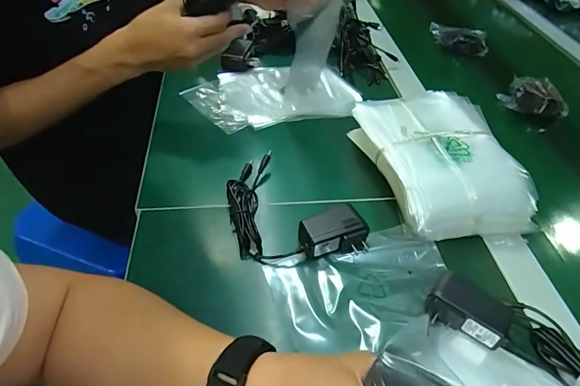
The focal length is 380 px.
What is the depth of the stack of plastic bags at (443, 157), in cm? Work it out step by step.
Endpoints: (356, 104), (535, 229)
Real span ≈ 28.7 cm
Span in pixels = √((535 - 356)² + (229 - 104)²) = 218 px
Distance from the camera = focal length · real span / span in pixels = 380 · 28.7 / 218 = 50.0 cm
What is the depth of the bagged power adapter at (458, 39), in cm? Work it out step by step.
Endpoints: (432, 35), (486, 45)
Real span ≈ 11.9 cm
Span in pixels = √((486 - 432)² + (45 - 35)²) = 55 px
Distance from the camera = focal length · real span / span in pixels = 380 · 11.9 / 55 = 82.2 cm
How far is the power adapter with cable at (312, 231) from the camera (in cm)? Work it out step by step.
Endpoints: (231, 223), (367, 224)
Real span ≈ 16.2 cm
Span in pixels = √((367 - 231)² + (224 - 223)²) = 136 px
Distance from the camera = focal length · real span / span in pixels = 380 · 16.2 / 136 = 45.3 cm
